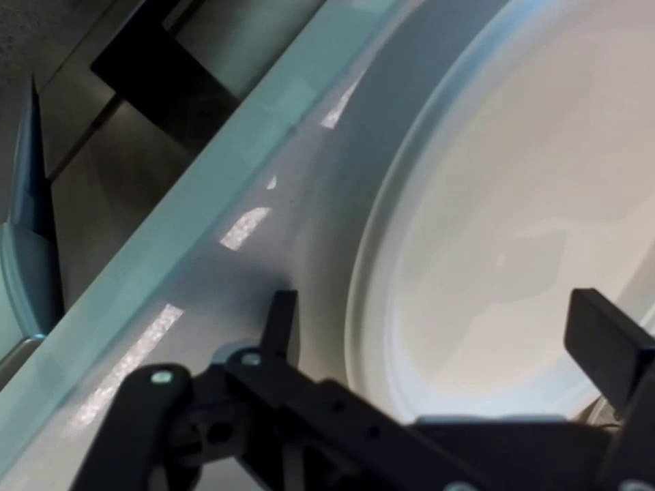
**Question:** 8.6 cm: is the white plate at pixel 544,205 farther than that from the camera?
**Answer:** yep

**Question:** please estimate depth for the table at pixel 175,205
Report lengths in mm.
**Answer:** I'd say 156 mm.

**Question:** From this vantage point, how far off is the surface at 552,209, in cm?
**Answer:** About 20.6 cm from the camera.

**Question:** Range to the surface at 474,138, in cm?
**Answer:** Close to 16.8 cm.

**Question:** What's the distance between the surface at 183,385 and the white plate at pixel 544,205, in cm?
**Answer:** Close to 16.0 cm.

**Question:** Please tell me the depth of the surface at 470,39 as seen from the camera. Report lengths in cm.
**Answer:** Maybe 14.3 cm.

